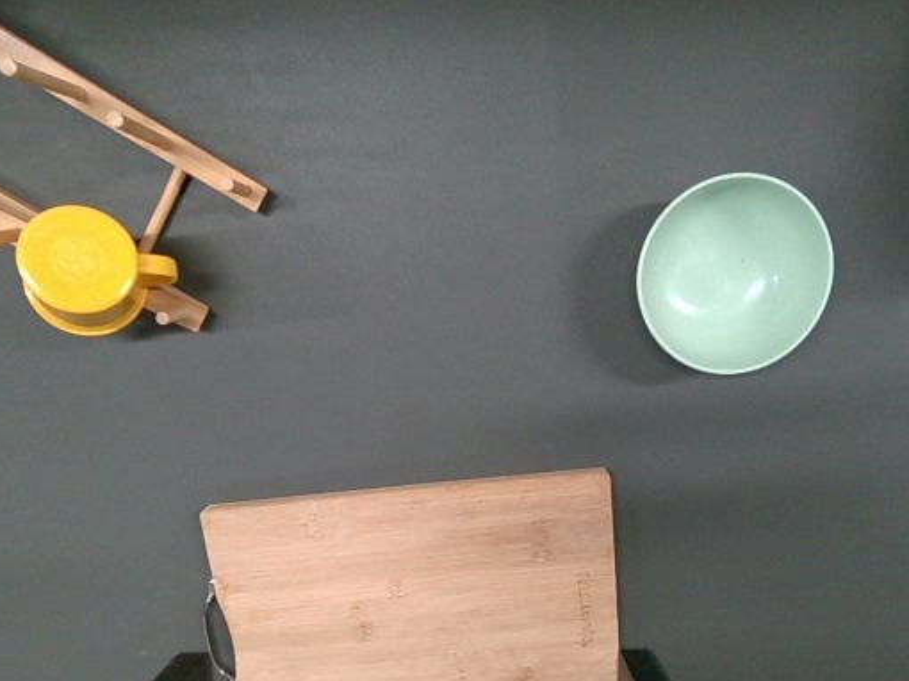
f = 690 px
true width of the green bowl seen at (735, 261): 13.5 cm
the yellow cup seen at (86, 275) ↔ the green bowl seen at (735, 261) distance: 44.1 cm
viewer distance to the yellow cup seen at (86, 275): 42.0 cm
